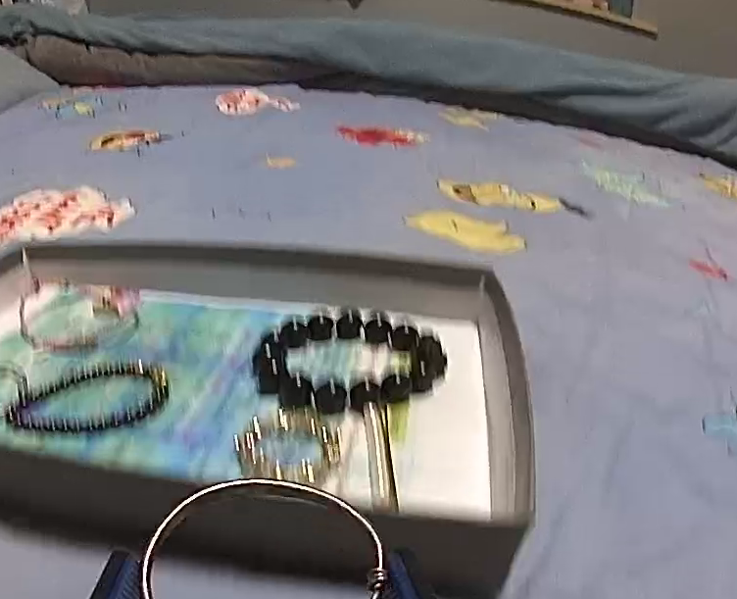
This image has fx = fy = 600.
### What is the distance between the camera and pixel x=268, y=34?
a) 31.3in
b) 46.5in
b

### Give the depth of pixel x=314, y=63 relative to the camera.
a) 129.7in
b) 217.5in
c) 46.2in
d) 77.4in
c

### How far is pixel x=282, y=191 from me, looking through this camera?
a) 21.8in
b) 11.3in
a

